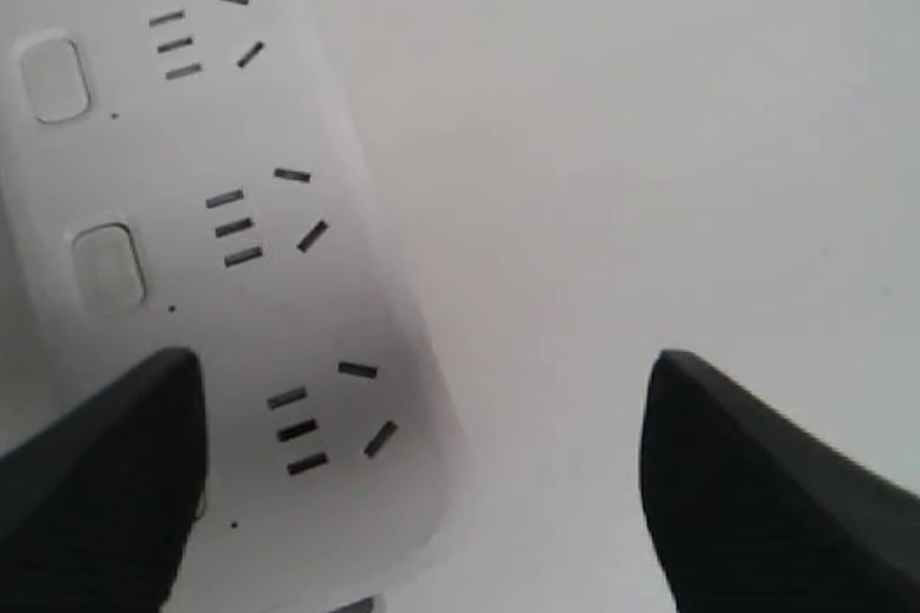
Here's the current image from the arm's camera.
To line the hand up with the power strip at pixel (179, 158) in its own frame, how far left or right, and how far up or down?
Go 1.9 inches left and 0.9 inches up.
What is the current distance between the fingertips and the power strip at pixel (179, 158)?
Something like 3.5 inches.
